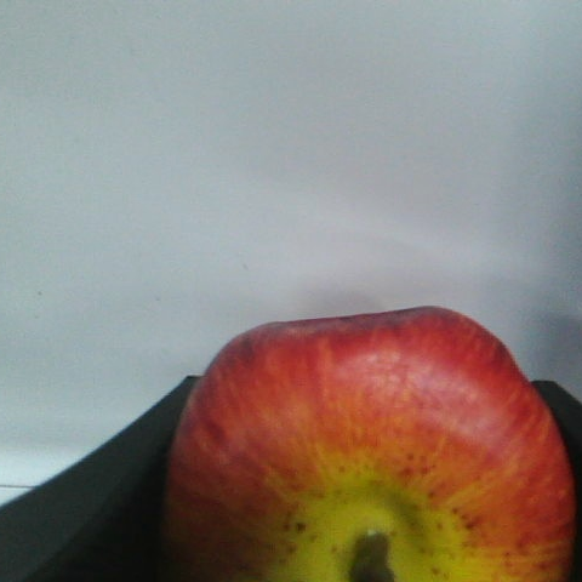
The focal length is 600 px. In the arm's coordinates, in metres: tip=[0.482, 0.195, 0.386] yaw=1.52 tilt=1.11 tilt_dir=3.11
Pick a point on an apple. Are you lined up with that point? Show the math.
Apple: pixel (369, 449)
Where the gripper would land if it went straight down: (373, 419)
Gap right in the picture ~ 0.000 m
Gap up in the picture ~ -0.021 m
Picture right, in the arm's axes = (cos(yaw), sin(yaw)) = (cos(1.52), sin(1.52)) = (0.051, 0.999)
Picture up, in the arm's axes = (-sin(yaw), cos(yaw)) = (-0.999, 0.051)
Move = gap right * picture right + gap up * picture up = 0.000 * (0.051, 0.999) + (-0.021) * (-0.999, 0.051) = (0.021, -0.001) m
Goal = tip + move = (0.482, 0.195) + (0.021, -0.001) = (0.503, 0.194) m
Length of the move = sqrt(0.021**2 + (-0.001)**2) = 0.021 m
Lined up (within 0.02 m)? 0.021 >= 0.02, so no
